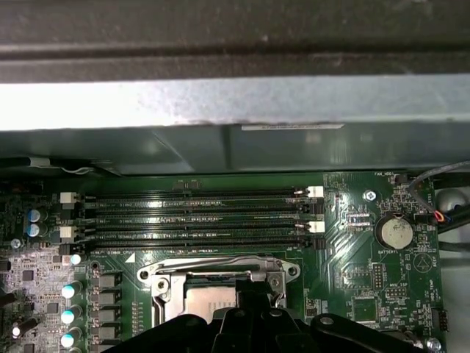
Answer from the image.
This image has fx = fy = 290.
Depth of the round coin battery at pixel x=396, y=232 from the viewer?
18.1 cm

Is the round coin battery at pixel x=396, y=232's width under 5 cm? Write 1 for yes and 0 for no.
1

